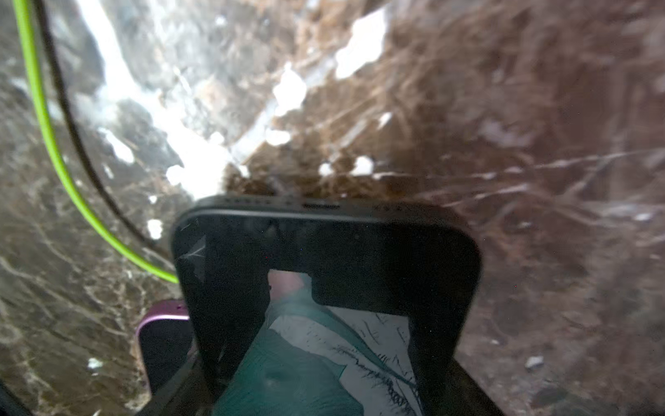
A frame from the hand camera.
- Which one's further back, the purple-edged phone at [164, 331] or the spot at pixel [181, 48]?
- That would be the purple-edged phone at [164, 331].
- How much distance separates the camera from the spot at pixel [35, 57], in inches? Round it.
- Depth: 2 inches.
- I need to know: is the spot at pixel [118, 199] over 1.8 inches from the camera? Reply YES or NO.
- YES
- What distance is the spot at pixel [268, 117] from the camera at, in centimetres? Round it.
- It's roughly 7 centimetres from the lens.
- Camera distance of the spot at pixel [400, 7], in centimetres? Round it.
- Its depth is about 6 centimetres.
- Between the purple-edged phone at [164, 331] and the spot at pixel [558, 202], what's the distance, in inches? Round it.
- Estimated: 5 inches.
